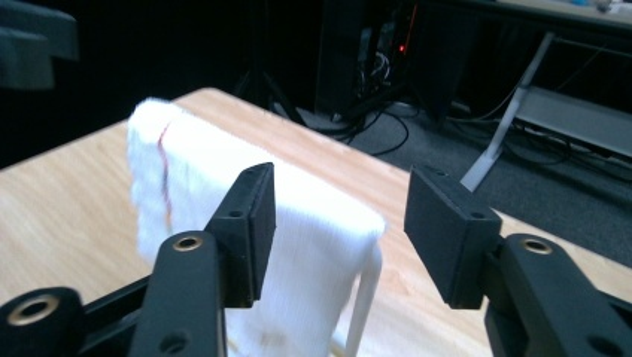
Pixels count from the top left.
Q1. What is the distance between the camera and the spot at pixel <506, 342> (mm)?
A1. About 63 mm.

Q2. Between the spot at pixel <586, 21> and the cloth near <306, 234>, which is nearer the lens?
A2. That would be the cloth near <306, 234>.

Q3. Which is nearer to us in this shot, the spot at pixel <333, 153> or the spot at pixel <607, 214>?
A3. The spot at pixel <333, 153> is nearer.

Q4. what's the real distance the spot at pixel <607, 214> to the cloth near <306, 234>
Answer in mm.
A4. Straight line: 1697 mm.

